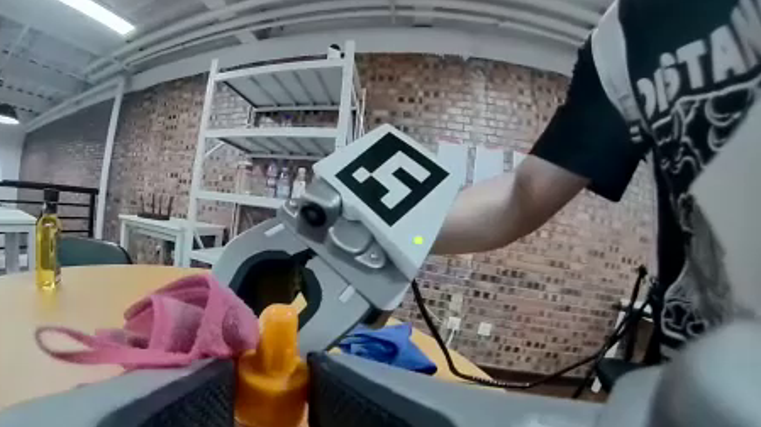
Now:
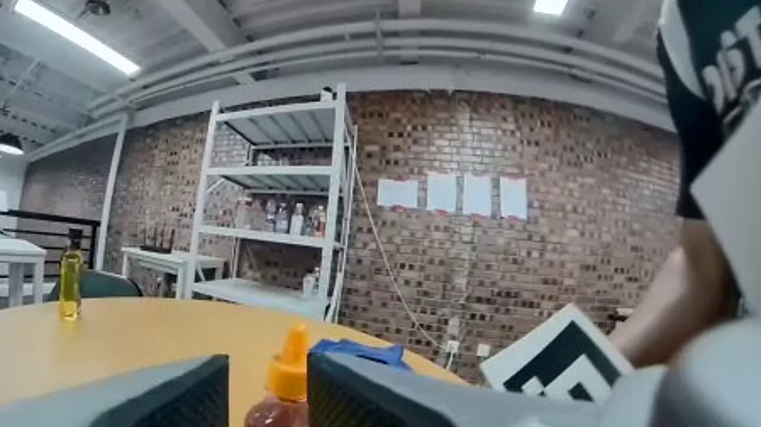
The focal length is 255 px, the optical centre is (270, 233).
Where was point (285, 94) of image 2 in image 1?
[290, 53]
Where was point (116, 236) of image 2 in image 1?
[114, 203]
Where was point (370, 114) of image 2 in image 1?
[379, 77]
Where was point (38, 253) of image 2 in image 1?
[30, 222]
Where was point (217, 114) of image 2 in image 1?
[216, 73]
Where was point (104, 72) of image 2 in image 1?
[99, 34]
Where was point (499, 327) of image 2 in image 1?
[502, 307]
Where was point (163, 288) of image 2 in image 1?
[162, 256]
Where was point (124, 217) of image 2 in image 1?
[122, 184]
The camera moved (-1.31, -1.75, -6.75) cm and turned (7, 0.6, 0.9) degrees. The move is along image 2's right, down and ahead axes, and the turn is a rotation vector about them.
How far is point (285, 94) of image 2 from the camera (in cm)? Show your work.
In image 1: (290, 53)
Lens distortion: too large to triangulate
Depth by eye ≈ 229.8 cm
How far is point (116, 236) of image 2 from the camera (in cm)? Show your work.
In image 1: (114, 203)
Lens distortion: too large to triangulate
Depth by eye ≈ 315.1 cm
